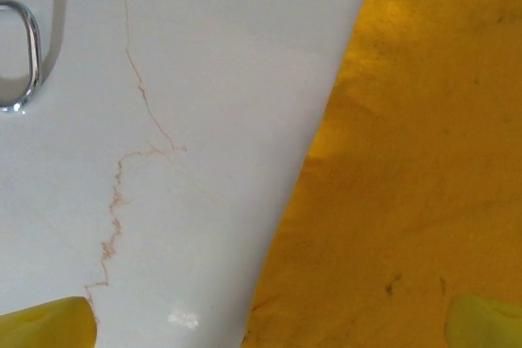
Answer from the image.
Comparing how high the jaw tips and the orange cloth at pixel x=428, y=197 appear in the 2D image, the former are lower.
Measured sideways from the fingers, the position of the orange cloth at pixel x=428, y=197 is 7 centimetres right.
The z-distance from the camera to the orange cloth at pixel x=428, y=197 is 15 centimetres.
